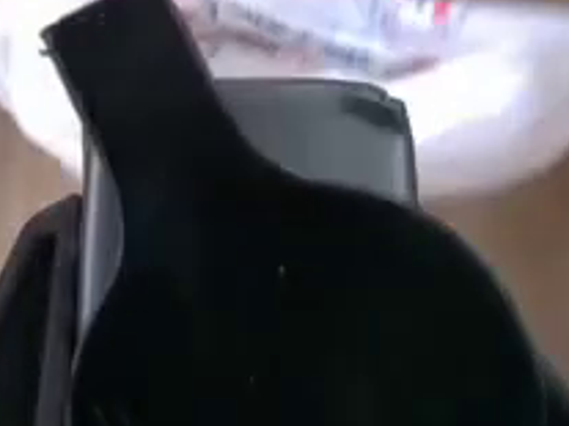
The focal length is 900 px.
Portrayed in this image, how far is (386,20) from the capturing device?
0.617 meters

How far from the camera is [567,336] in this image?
55.6 cm

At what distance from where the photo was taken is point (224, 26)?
0.576 m

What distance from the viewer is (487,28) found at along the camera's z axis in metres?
0.572
